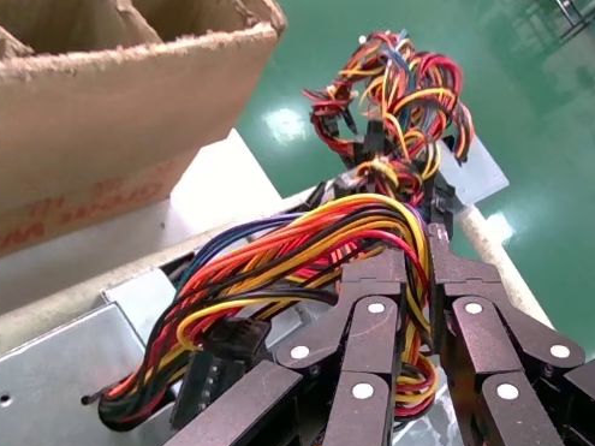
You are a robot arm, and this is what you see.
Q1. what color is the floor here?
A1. Green, and a bit shiny

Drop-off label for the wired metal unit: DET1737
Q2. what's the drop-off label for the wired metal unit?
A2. DET1737

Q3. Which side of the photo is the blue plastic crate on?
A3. It's a brown cardboard box, on the left.

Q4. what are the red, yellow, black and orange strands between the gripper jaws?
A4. A bundle of cables

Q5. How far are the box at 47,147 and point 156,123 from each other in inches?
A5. approx. 3.0 inches

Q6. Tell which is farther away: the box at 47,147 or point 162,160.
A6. point 162,160

